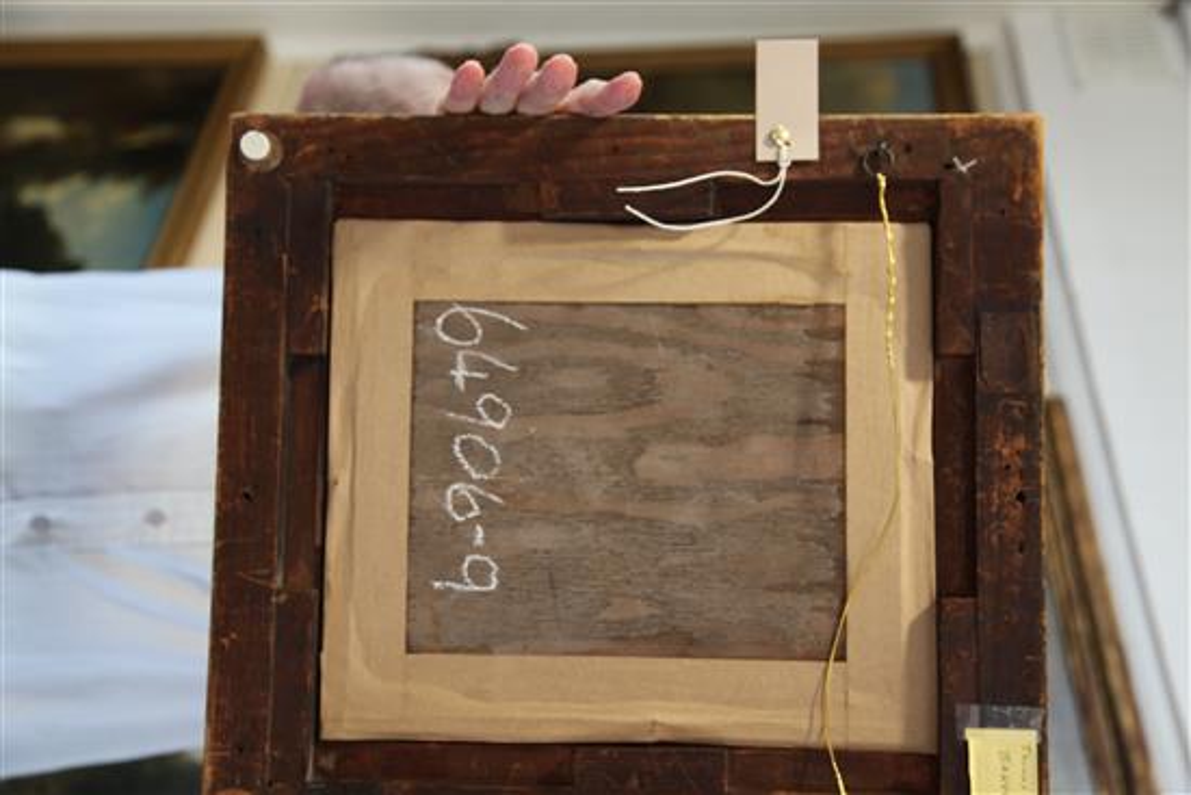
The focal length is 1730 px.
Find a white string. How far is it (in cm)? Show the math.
Location: (707, 178)
Edge pixels: (629, 213), (784, 178)
Apparent span = √((784 - 629)² + (213 - 178)²) = 159 px
Actual span ≈ 6.8 cm
Distance = focal length × actual span / apparent span = 1730 × 6.8 / 159 = 74.0 cm
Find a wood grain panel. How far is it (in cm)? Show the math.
Location: (629, 481)
Edge pixels: (412, 490), (841, 473)
Apparent span = √((841 - 412)² + (490 - 473)²) = 429 px
Actual span ≈ 18.4 cm
Distance = focal length × actual span / apparent span = 1730 × 18.4 / 429 = 74.2 cm
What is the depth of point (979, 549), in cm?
72.6
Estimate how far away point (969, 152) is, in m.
0.739
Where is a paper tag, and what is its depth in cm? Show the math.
Location: (787, 96)
Edge pixels: (787, 40), (791, 159)
Apparent span = √((791 - 787)² + (159 - 40)²) = 119 px
Actual span ≈ 5.1 cm
Distance = focal length × actual span / apparent span = 1730 × 5.1 / 119 = 74.1 cm
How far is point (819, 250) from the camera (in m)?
0.746
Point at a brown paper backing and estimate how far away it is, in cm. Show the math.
Location: (624, 681)
Edge pixels: (330, 468), (932, 512)
Apparent span = √((932 - 330)² + (512 - 468)²) = 604 px
Actual span ≈ 25.8 cm
Distance = focal length × actual span / apparent span = 1730 × 25.8 / 604 = 73.9 cm
